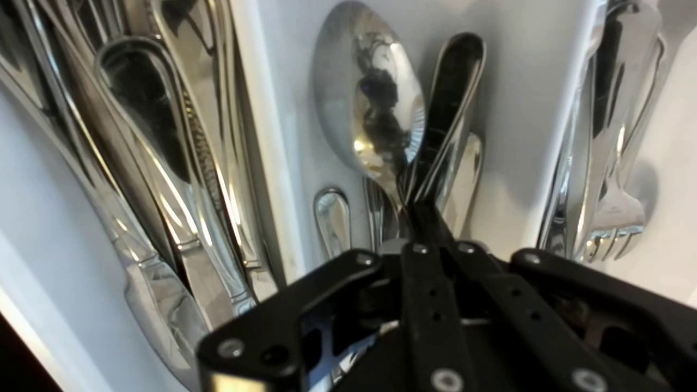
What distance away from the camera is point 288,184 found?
13.9 centimetres

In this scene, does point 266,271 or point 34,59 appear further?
point 266,271

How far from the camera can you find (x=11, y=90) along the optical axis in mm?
122

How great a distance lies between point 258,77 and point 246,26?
0.047ft

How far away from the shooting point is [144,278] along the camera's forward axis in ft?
0.573

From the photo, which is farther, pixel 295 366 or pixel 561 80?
pixel 561 80

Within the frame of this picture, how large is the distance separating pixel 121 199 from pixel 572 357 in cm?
15.1

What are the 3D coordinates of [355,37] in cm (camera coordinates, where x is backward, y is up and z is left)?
(-13.4, 5.3, -0.1)

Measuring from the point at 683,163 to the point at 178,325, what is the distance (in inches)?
9.77

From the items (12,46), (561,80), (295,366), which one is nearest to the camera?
(295,366)

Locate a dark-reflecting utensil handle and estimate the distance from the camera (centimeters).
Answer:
(456, 70), 14.2 centimeters

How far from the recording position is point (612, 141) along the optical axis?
176mm

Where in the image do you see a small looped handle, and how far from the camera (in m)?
(333,220), 0.169 m

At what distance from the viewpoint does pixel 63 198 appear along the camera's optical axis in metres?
0.143

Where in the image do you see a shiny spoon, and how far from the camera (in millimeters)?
[375,92], 140 millimeters

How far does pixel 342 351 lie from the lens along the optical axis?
0.378 ft

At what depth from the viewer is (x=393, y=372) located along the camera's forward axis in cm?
8.1

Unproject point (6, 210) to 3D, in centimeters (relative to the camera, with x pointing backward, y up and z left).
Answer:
(-12.2, -0.4, 10.6)

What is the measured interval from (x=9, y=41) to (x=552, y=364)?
0.527 ft

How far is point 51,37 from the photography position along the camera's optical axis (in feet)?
0.389
